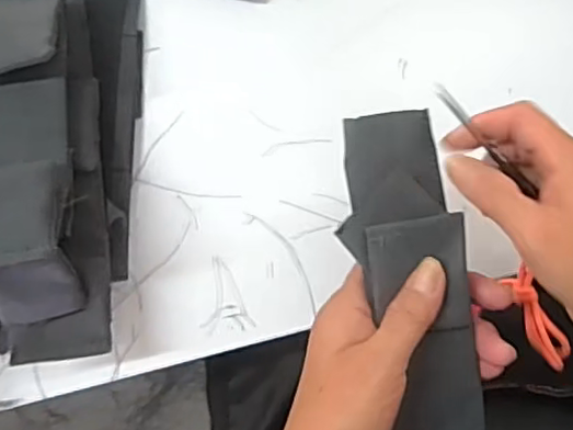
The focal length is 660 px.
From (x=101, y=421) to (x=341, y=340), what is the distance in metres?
1.094

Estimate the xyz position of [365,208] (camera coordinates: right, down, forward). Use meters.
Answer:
(0.036, -0.003, 0.300)

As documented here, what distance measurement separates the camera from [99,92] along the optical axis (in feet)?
1.356

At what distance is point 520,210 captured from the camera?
0.903ft

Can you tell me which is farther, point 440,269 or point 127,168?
point 127,168

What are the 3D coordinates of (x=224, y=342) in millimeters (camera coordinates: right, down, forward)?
(-33, 77, 433)

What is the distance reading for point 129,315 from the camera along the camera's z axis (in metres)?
0.437

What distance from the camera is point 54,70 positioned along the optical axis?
1.291 ft

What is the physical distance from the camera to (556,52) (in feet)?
1.348

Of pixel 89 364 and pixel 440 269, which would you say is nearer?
pixel 440 269

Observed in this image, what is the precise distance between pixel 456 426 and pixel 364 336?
0.219 ft

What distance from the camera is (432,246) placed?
11.66 inches

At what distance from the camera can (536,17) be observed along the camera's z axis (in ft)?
1.362

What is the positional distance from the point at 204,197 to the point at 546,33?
0.805 ft

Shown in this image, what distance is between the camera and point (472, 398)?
0.304m

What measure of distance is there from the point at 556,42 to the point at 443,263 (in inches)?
8.23

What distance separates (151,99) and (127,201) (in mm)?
64

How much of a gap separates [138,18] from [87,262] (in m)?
0.151

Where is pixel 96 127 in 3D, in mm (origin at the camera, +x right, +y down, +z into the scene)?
(-100, -50, 413)

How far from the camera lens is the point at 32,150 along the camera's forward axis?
0.388 metres
